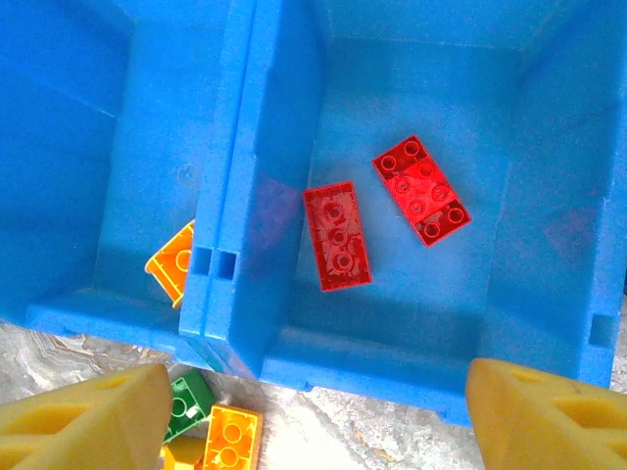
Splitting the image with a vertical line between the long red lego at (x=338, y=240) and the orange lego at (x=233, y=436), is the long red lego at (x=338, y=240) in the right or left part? right
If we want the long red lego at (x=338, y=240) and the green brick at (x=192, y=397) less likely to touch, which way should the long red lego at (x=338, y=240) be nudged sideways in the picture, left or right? right
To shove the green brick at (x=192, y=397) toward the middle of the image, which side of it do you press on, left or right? left
